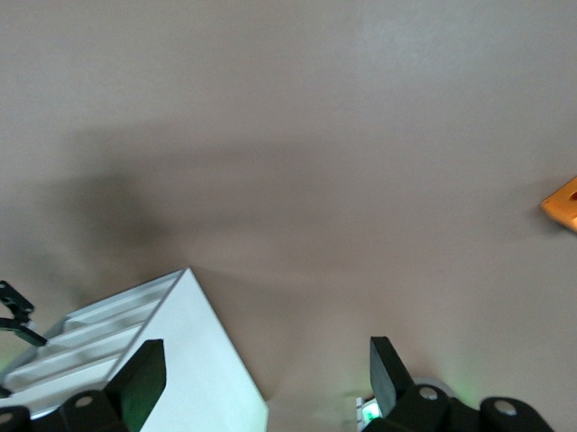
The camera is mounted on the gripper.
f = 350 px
From the camera's viewpoint, the farther of the spot at pixel [534, 256] and the spot at pixel [557, 92] is the spot at pixel [534, 256].
The vector from the spot at pixel [469, 298] to the spot at pixel [557, 92] has a length of 34.3 cm.
The estimated depth of the spot at pixel [440, 114] from the camera is 50.2 cm.
The spot at pixel [132, 149] is at a depth of 55.5 cm.
The range from the camera to the spot at pixel [469, 298] is 60.1 cm.
The photo places the spot at pixel [301, 217] at a depth of 57.3 cm.
